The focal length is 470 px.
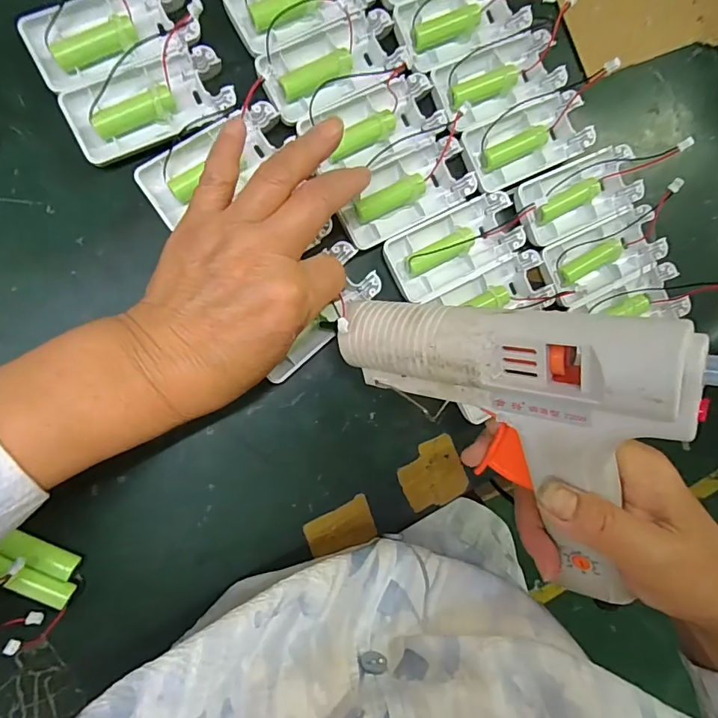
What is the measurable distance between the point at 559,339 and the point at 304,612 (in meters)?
0.173

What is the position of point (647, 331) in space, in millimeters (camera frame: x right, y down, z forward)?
(106, -10, 172)

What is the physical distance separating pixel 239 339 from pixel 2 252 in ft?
0.577

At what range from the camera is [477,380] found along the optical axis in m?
0.222

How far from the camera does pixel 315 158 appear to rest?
234 mm

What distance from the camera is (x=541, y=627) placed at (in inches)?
9.94

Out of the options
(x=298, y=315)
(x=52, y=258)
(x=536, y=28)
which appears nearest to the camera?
(x=298, y=315)

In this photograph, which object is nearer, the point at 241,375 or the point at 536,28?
the point at 241,375

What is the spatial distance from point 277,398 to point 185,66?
21.3cm

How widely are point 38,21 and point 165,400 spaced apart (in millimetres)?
240

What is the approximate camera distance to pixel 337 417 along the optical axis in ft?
1.031

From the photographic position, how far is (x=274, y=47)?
293 millimetres

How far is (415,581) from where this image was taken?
0.256 metres

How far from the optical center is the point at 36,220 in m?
0.282

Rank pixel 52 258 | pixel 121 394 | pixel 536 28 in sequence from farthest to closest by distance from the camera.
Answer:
pixel 536 28 > pixel 52 258 > pixel 121 394

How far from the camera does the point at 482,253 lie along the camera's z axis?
0.325 meters

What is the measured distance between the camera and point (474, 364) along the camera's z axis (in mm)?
218

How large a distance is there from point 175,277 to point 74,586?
19.7cm

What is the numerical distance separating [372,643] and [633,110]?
0.390 m

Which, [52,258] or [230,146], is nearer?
[230,146]

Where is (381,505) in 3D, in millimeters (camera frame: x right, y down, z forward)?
(15, 99, 315)

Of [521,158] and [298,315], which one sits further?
[521,158]

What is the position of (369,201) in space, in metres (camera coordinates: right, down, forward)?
(0.007, -0.101, 0.301)
